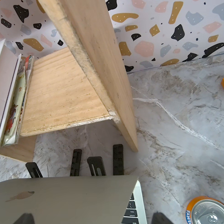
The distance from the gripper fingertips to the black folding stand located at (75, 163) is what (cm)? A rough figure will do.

39

